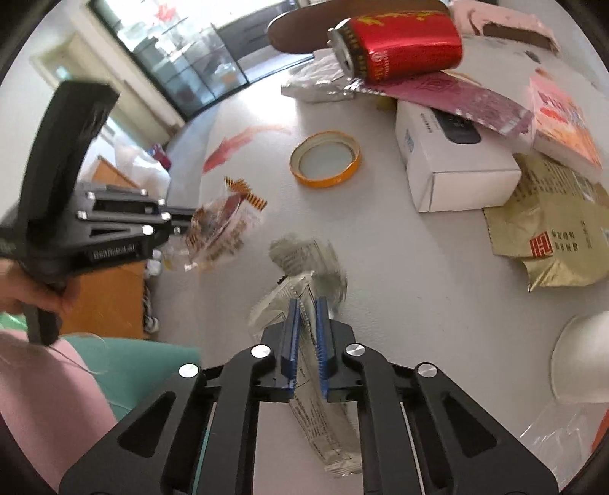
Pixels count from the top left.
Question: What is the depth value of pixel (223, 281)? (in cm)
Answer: About 16.9 cm.

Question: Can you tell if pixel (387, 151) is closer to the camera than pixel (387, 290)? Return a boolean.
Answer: false

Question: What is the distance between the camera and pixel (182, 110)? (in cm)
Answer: Somewhere near 208.2 cm.

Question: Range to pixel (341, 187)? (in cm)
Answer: Around 16.2 cm.

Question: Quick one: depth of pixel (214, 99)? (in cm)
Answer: Its depth is about 214.0 cm.

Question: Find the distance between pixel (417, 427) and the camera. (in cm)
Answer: Pixel (417, 427) sits about 4.9 cm away.

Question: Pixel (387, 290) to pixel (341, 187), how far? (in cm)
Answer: They're about 8.0 cm apart.

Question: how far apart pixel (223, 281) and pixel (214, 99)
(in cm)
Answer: Roughly 279.1 cm.

